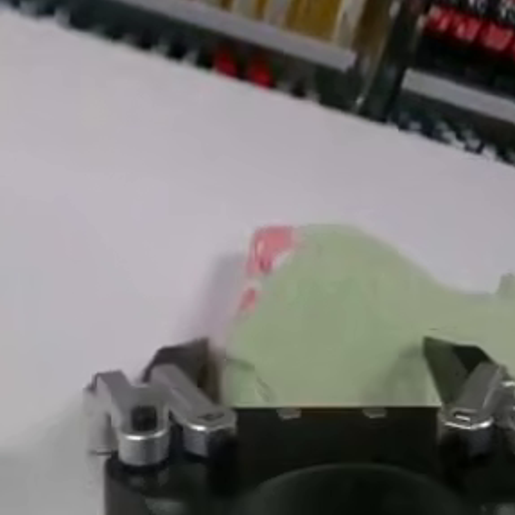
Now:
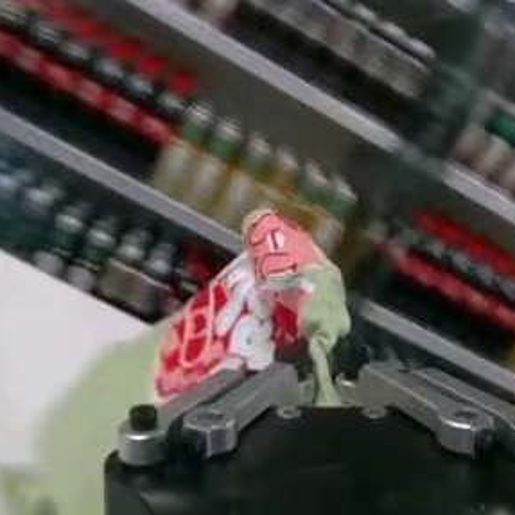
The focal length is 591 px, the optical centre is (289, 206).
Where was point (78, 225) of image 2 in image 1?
hidden
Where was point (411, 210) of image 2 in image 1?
out of view
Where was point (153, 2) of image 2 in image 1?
out of view
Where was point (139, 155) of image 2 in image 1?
out of view
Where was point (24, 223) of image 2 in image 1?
hidden
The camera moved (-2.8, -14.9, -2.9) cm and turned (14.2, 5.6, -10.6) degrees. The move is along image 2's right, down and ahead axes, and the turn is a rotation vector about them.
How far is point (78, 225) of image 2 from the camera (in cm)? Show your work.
Match in image 1: hidden, so can't triangulate
Depth by eye ≈ 127.7 cm
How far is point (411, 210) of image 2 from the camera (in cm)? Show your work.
Match in image 1: out of view, so can't triangulate
Depth by eye ≈ 122.0 cm
